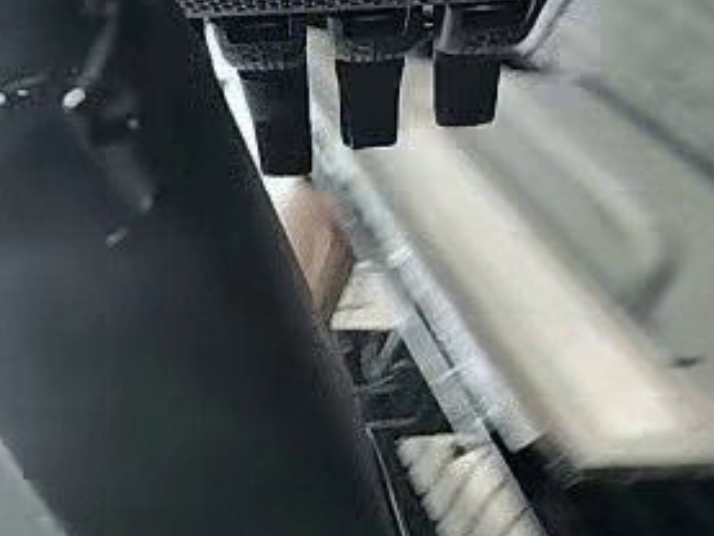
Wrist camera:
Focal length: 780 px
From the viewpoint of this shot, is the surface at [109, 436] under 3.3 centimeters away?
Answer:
no
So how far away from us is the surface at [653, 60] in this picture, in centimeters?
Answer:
roughly 93.3 centimeters
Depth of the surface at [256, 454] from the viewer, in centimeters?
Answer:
roughly 6.3 centimeters
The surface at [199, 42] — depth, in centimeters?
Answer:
roughly 6.2 centimeters
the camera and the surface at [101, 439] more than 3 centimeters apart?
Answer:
yes
